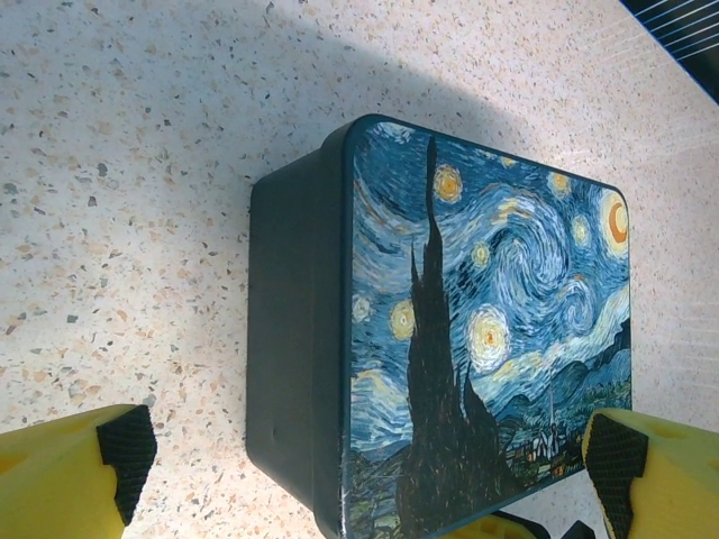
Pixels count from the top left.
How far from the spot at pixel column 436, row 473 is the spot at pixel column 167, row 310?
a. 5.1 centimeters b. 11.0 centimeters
b.
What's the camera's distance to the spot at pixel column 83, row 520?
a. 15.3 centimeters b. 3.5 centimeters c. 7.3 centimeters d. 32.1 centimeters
c.
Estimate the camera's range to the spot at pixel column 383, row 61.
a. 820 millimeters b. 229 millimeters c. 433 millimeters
b.
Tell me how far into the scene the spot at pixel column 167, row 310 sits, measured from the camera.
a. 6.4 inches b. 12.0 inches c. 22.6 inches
a.
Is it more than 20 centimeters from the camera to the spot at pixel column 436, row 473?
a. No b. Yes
a.
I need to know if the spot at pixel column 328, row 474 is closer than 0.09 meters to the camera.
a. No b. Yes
a.
